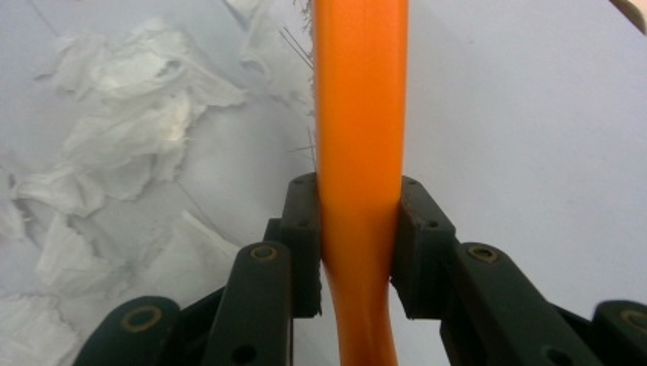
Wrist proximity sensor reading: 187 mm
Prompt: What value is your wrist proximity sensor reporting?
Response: My wrist proximity sensor is reporting 187 mm.

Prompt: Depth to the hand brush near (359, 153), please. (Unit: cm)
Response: 8.3 cm

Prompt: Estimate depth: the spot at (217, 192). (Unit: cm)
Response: 18.8 cm

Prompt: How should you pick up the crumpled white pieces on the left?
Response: Pinch them gently to avoid tearing.

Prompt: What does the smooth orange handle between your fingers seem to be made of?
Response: It seems to be made of plastic.

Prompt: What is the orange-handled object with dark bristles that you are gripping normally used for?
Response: It is normally used for brushing or sweeping away dirt and debris.

